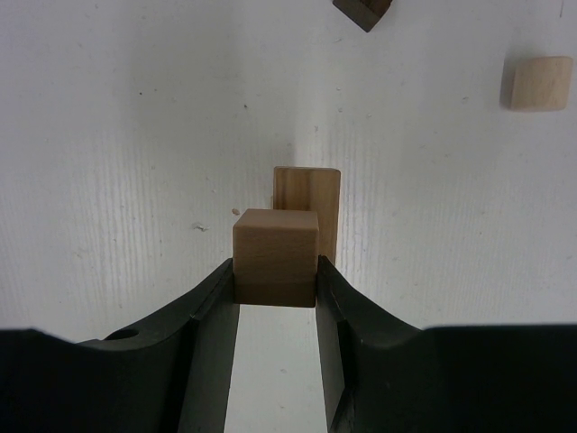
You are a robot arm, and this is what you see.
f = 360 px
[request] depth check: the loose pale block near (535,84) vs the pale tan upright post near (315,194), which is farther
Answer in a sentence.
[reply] Of the loose pale block near (535,84) and the pale tan upright post near (315,194), the more remote from the camera is the loose pale block.
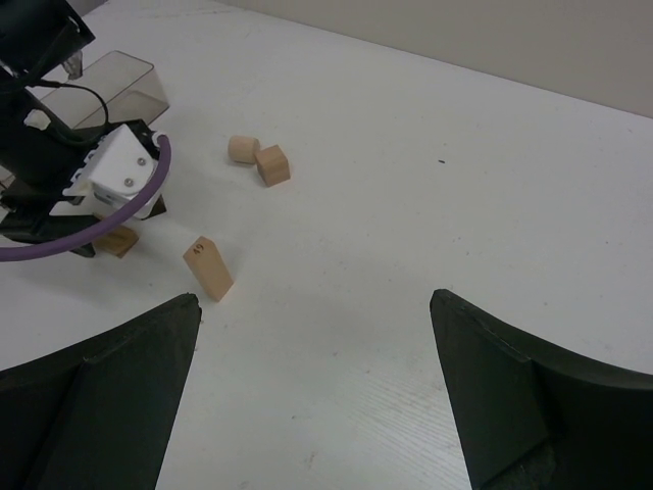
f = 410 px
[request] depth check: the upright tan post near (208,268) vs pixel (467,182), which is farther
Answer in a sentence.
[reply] Of the upright tan post near (208,268) and pixel (467,182), the more remote from the camera is pixel (467,182).
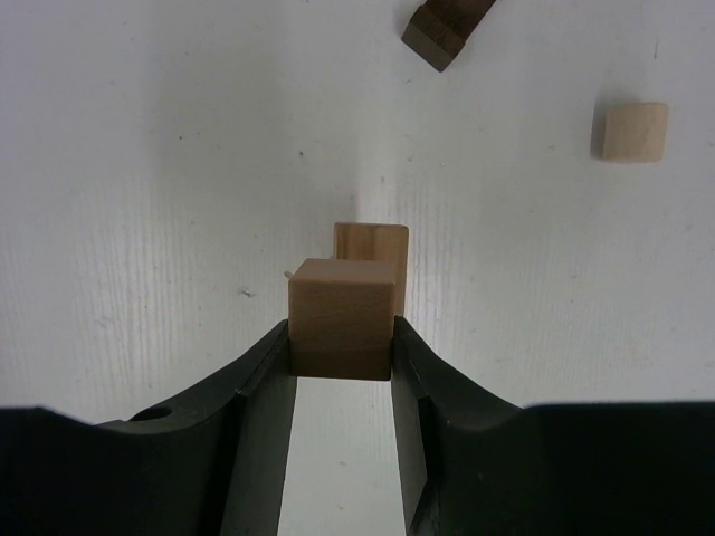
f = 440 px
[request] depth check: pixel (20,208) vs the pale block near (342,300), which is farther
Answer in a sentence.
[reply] Of pixel (20,208) and the pale block near (342,300), the more remote from the camera is pixel (20,208).
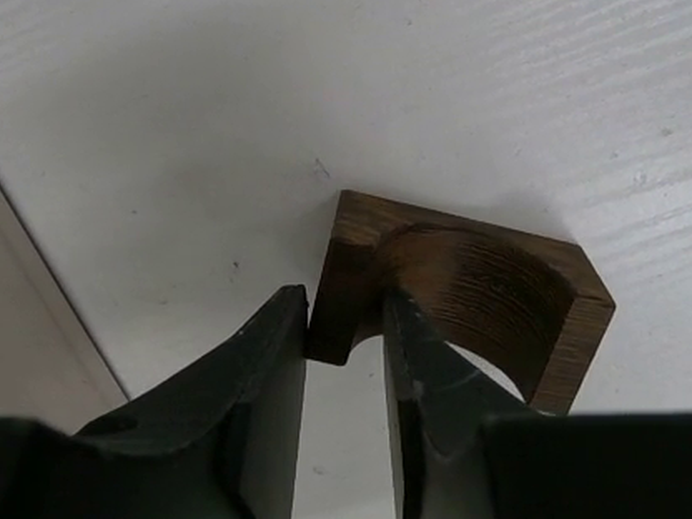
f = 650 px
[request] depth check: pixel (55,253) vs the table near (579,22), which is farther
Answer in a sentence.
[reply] Of pixel (55,253) and the table near (579,22), the more remote from the camera is pixel (55,253).
